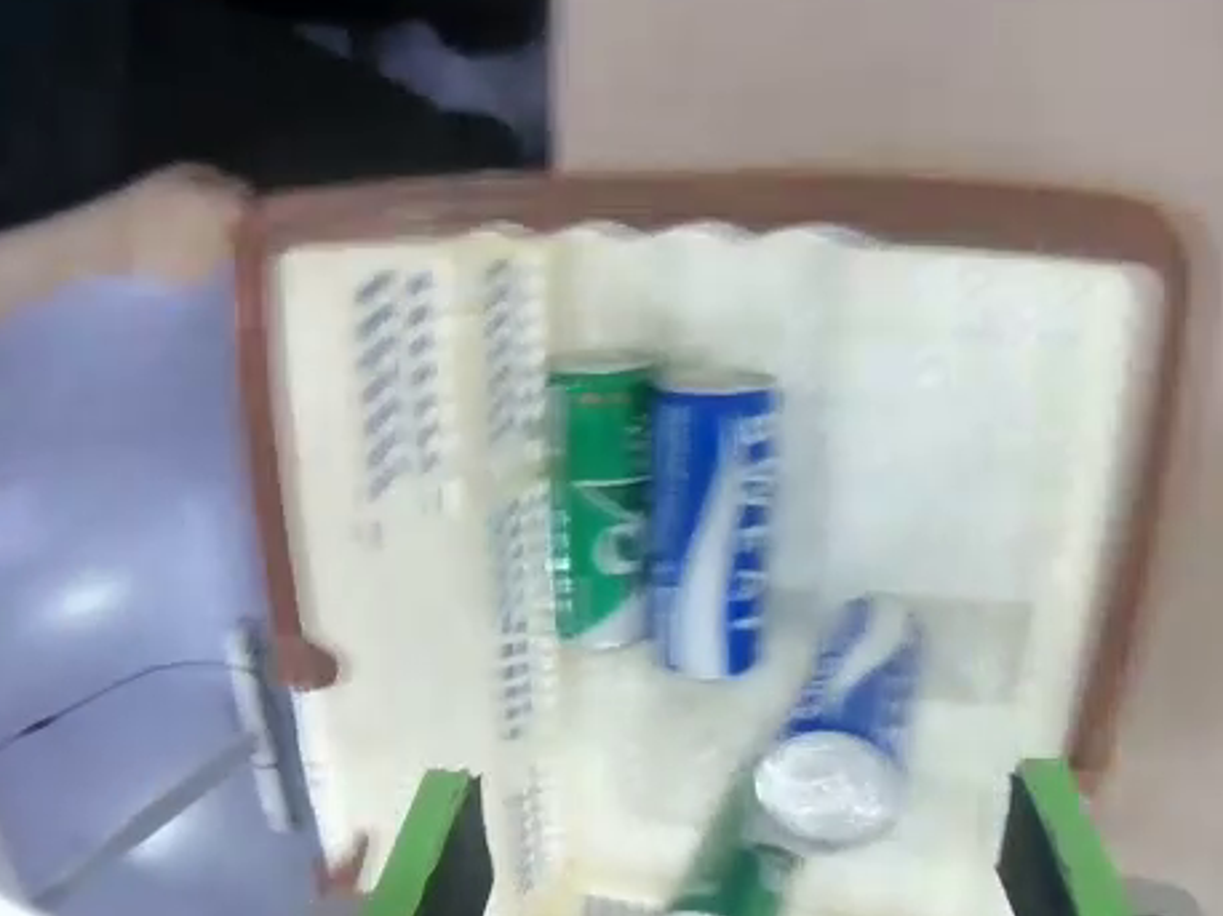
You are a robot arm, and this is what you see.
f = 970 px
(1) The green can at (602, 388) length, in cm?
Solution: about 13.1 cm
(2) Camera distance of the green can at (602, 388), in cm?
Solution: about 39.0 cm
